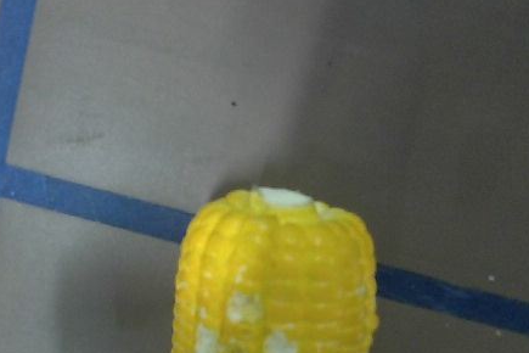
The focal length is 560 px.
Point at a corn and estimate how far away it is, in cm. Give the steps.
Pixel: (276, 320)
Edge pixels: (173, 337), (368, 352)
Apparent size = √((368 − 173)² + (352 − 337)²) = 196 px
Actual size ≈ 4.9 cm
Distance = focal length × actual size ÷ apparent size = 560 × 4.9 ÷ 196 = 14.0 cm
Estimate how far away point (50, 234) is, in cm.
16.9
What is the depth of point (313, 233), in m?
0.13
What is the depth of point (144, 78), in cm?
16.0
